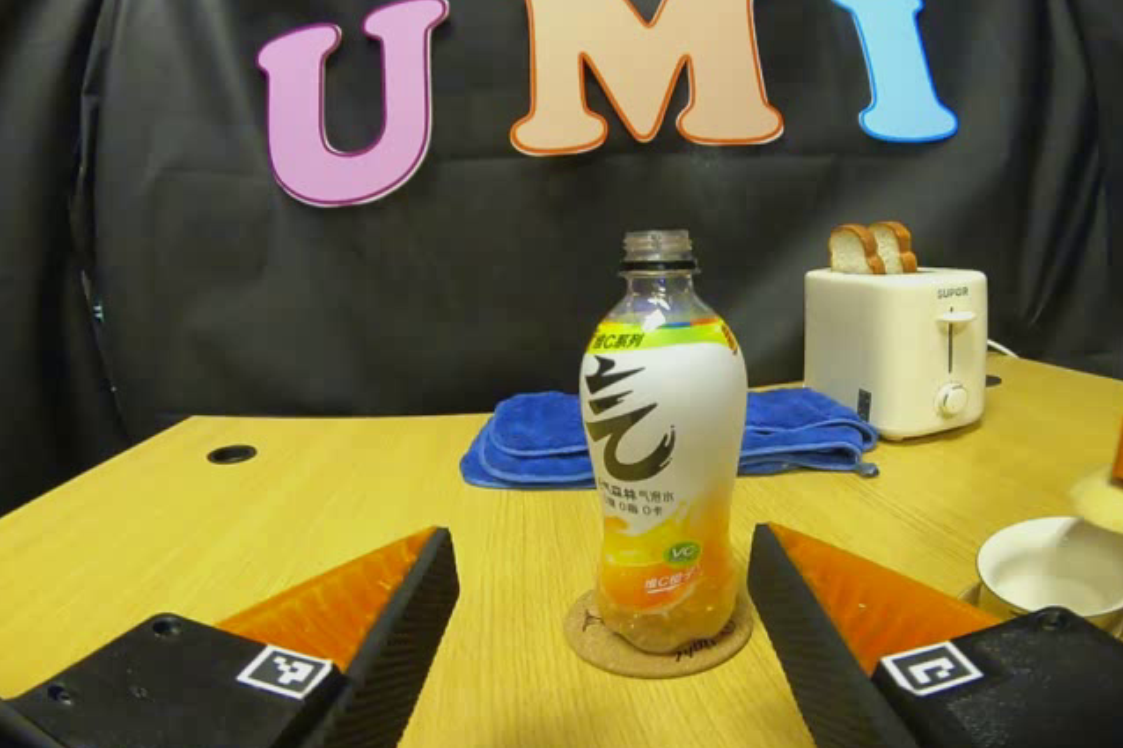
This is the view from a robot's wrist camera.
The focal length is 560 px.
### Passing an item from the spot of the bottle at (664, 365) to the spot of the white toaster, which image direction does it move: right or left?
[A] right
[B] left
A

### If this photo were flipped top-to-bottom, on which side of centre would the blue cloth at (805, 432) be: right or left?
[A] left
[B] right
B

### If the bottle at (664, 365) were moved slightly rightward in the frame, would it get farther from the white toaster in the image?
[A] yes
[B] no
B

### Does a leftward nudge carry the blue cloth at (805, 432) away from the centre or toward the centre of the image?
[A] toward the centre
[B] away from the centre
A

